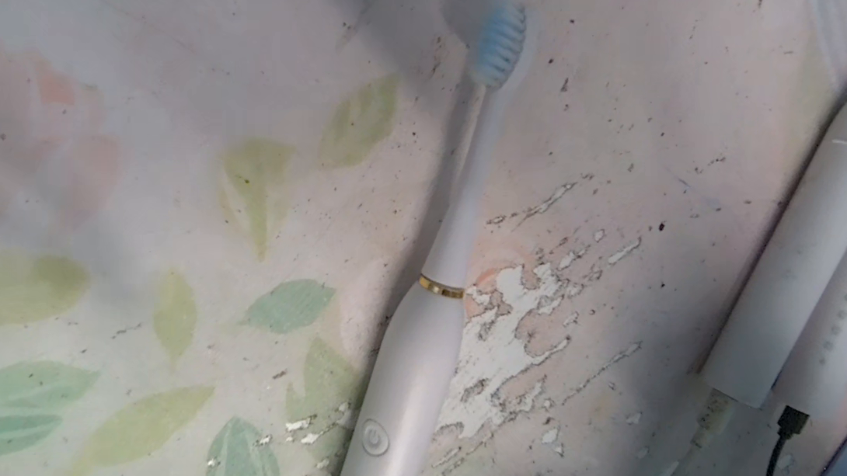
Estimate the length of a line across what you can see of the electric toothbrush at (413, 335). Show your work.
Actual span ≈ 2.2 cm
Opposite edges: (387, 327), (459, 350)
Apparent span = √((459 − 387)² + (350 − 327)²) = 76 px
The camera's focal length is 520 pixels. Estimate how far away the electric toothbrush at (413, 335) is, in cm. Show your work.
Distance = focal length × actual span / apparent span = 520 × 2.2 / 76 = 15.1 cm
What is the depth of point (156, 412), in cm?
14.9
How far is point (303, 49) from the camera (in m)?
0.134
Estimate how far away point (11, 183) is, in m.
0.120
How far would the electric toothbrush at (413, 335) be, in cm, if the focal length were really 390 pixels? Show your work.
Distance = focal length × actual span / apparent span = 390 × 2.2 / 76 = 11.3 cm
